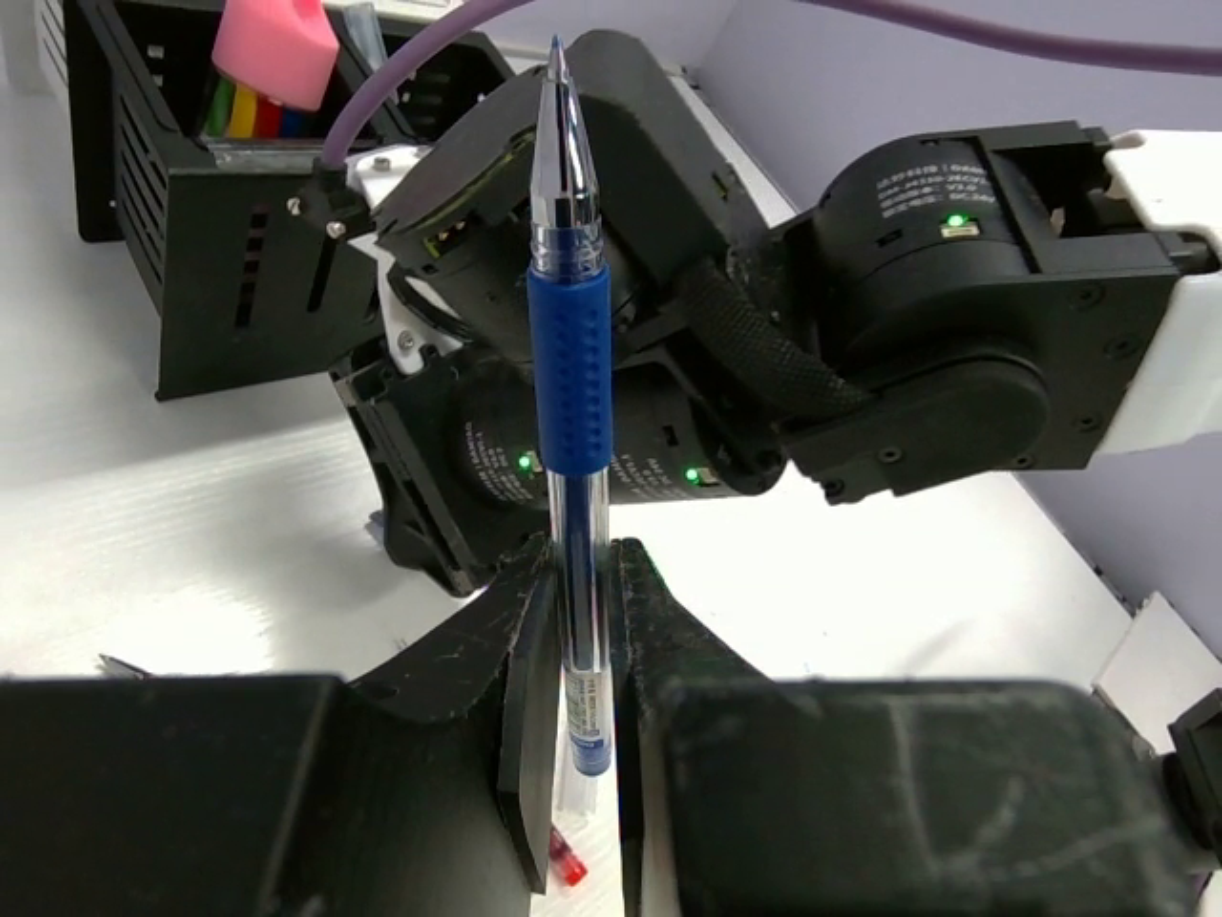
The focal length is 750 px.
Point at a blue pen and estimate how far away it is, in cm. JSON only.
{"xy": [566, 281], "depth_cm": 9.1}
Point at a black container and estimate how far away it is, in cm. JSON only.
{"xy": [260, 300], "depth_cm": 31.4}
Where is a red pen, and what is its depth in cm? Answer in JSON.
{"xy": [566, 864], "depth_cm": 30.4}
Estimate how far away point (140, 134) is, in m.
0.284
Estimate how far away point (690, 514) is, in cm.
45.2
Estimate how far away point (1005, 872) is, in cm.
2.9
